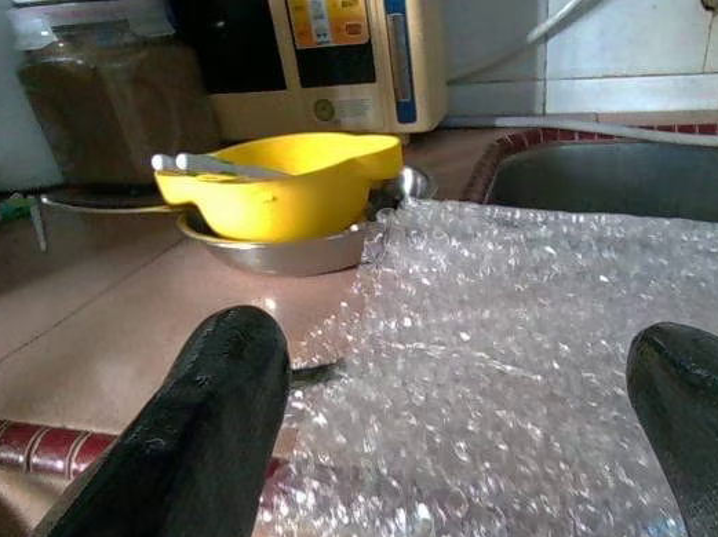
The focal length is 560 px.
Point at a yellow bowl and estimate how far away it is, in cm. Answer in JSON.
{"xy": [321, 200], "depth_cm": 30.9}
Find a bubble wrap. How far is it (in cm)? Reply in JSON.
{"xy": [474, 499], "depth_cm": 16.2}
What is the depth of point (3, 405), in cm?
23.9
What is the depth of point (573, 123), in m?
0.553
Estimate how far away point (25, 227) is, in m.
0.436
